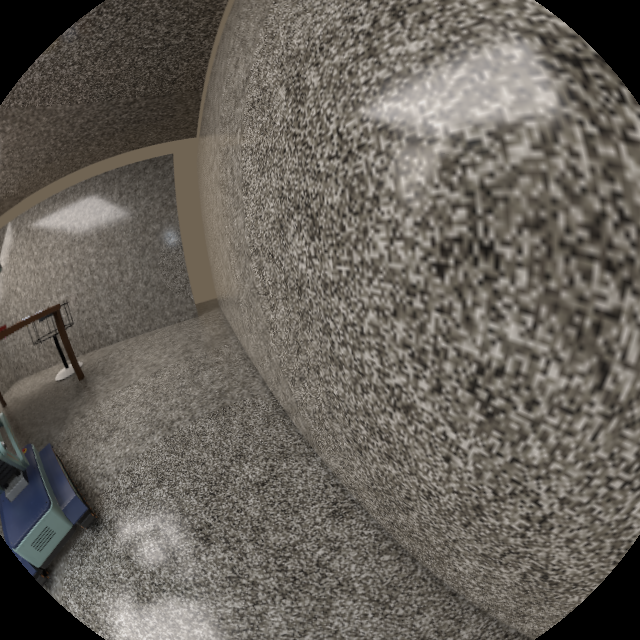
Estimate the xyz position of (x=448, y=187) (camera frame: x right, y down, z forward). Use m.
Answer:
(0.105, -0.108, 0.148)

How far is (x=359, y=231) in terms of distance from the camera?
0.859ft

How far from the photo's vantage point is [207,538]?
1.348 ft

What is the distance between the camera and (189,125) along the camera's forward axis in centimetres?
183.1

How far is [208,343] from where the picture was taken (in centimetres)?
184.3

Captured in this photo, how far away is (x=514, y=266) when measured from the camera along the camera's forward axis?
0.403 feet

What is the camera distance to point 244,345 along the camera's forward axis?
1594mm

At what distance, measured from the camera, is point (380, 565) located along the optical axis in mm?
331

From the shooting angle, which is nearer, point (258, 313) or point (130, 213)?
point (258, 313)

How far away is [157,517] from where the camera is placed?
0.438 m

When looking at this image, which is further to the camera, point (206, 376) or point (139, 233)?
point (139, 233)

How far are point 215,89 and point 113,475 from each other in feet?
6.745

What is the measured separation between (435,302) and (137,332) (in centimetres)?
323.9

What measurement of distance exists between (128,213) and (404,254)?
3181 millimetres

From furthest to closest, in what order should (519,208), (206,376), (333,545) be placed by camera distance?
(206,376) > (333,545) > (519,208)

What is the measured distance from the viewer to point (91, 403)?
3.311 feet

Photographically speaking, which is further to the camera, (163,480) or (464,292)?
(163,480)

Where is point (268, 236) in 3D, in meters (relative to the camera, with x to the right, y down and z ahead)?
(-0.128, -0.207, 0.542)

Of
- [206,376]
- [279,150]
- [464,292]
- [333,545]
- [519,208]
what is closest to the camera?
[519,208]

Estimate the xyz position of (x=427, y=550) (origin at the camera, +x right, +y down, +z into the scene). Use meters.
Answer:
(0.229, 0.492, 0.280)

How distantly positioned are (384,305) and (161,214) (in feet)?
9.924

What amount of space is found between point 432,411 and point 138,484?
3.455ft

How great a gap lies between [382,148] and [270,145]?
33.6 cm
